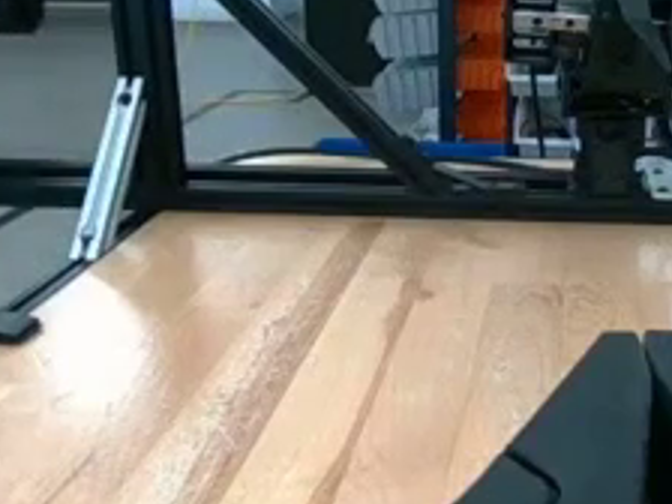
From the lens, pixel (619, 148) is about 72.6 centimetres away.
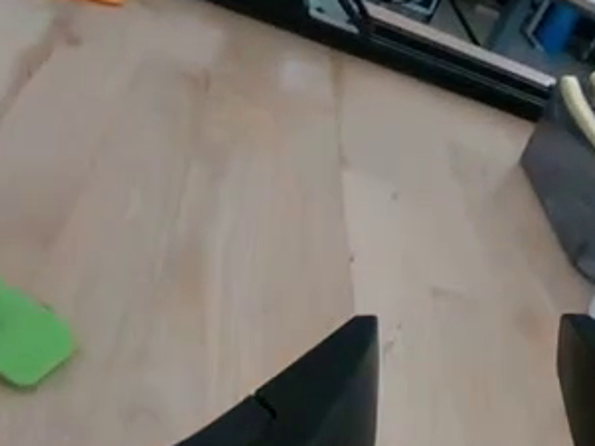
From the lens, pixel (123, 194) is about 33.7 centimetres away.
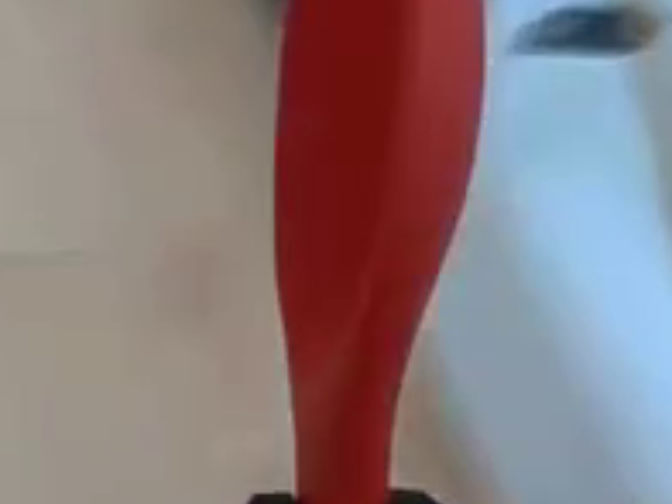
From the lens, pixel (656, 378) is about 34.5 centimetres away.
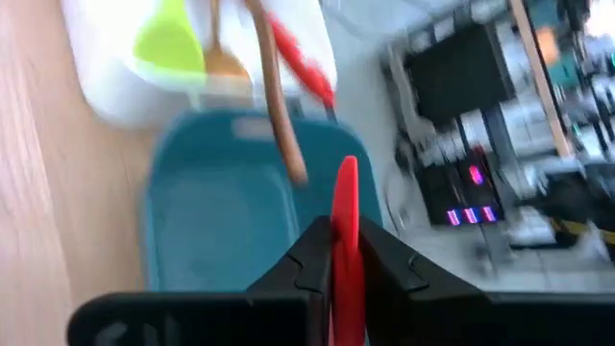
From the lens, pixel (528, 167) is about 211.6 centimetres away.
